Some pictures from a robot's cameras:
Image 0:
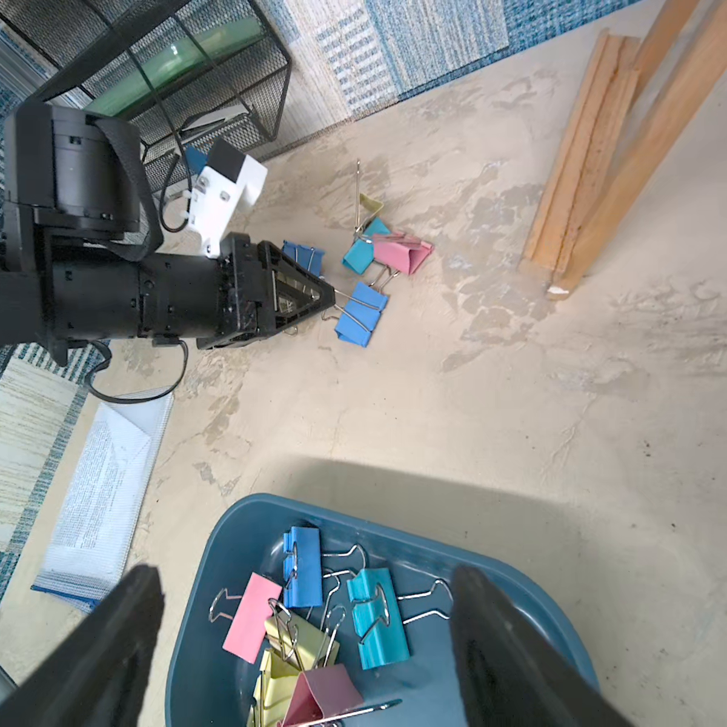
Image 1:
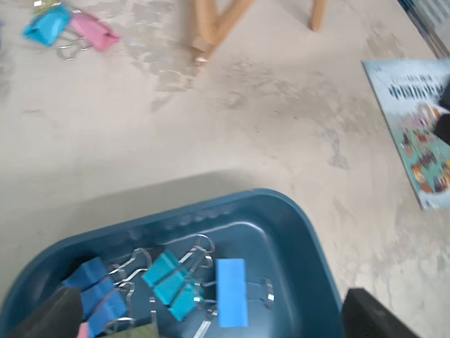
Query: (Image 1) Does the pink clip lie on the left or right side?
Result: left
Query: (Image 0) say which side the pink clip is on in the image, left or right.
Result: left
